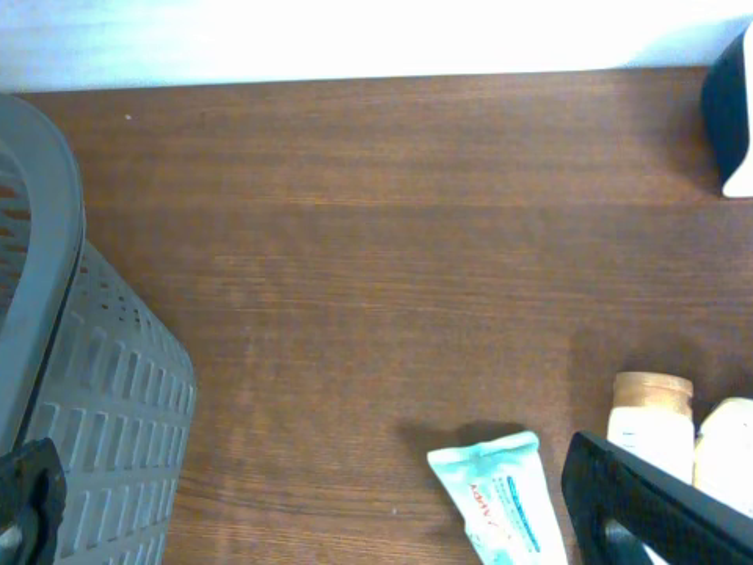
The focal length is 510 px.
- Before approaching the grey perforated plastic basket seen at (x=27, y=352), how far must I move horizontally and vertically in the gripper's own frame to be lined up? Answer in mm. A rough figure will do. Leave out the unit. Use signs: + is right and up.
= -95, -21
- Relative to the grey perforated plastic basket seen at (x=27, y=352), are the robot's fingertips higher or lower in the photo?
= lower
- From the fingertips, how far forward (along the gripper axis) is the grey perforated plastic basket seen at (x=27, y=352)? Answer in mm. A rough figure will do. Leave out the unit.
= 68
